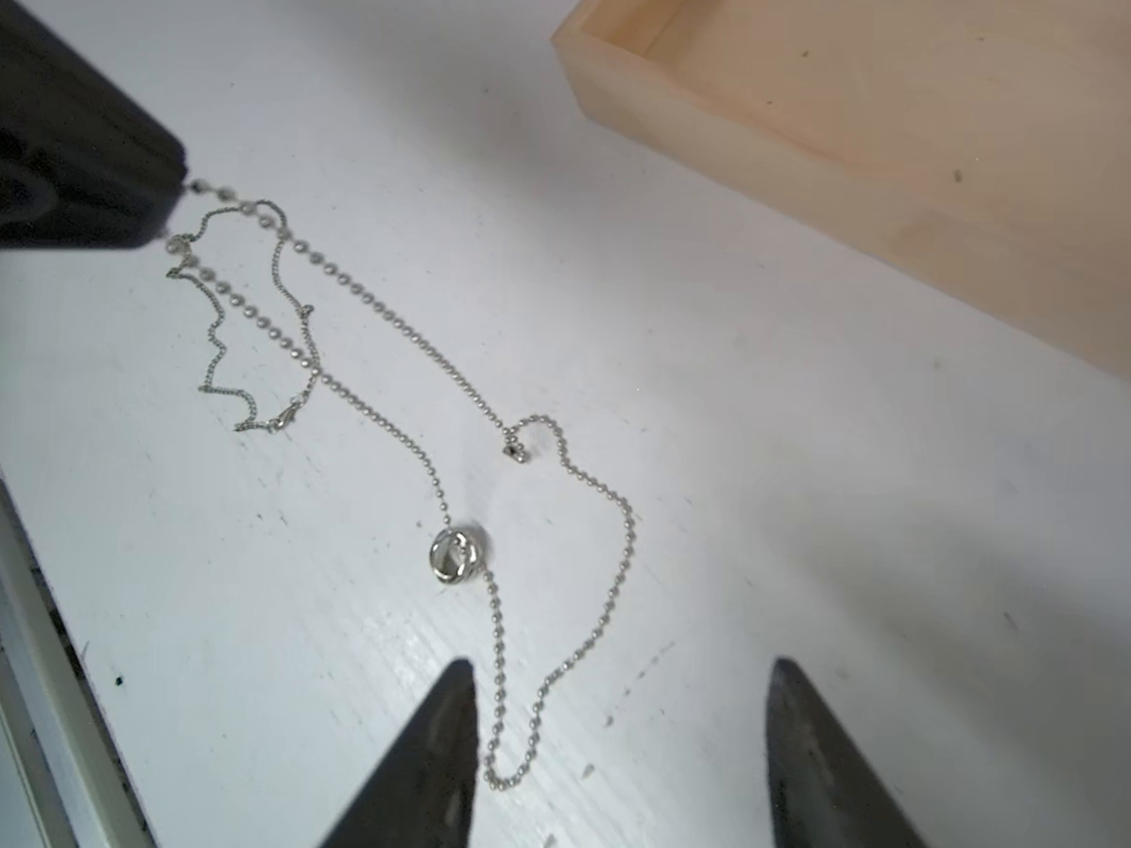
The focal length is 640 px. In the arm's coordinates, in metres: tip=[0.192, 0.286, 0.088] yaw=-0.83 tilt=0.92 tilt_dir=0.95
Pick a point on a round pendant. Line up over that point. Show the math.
Round pendant: pixel (459, 545)
Where the gripper would land: (692, 672)
Gap right in the image ≈ -0.071 m
Gap up in the image ≈ 0.031 m
Image right, in the arm's axes = (cos(yaw), sin(yaw)) = (cos(-0.83), sin(-0.83)) = (0.675, -0.738)
Image up, in the arm's axes = (-sin(yaw), cos(yaw)) = (0.738, 0.675)
Move = gap right · image right + gap up · image up = -0.071 · (0.675, -0.738) + 0.031 · (0.738, 0.675) = (-0.025, 0.073) m
Goal = tip + move = (0.192, 0.286) + (-0.025, 0.073) = (0.167, 0.359) m
Length of the move = √((-0.025)² + 0.073²) = 0.077 m
Lined up already (within 0.02 m)? 0.077 ≥ 0.02, so no
